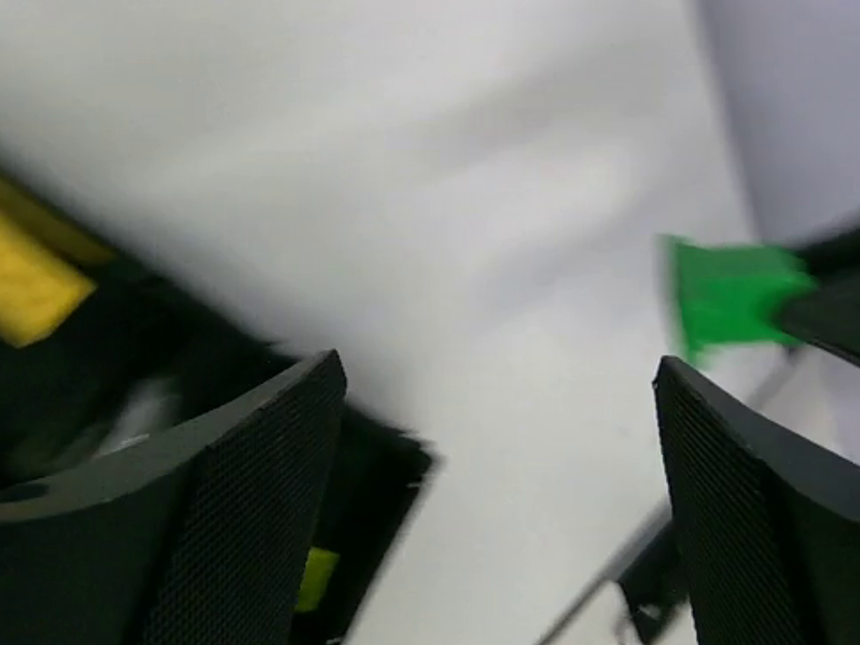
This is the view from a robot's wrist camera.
Q: To grab the green lego at [731, 292] from the side while staying clear of the yellow lego at [11, 269], approach from its right or left side, camera's view?
A: right
Q: Should someone behind the camera, looking the same way, grab the green lego at [731, 292] with their right or left hand to avoid reaching across their body?
A: right
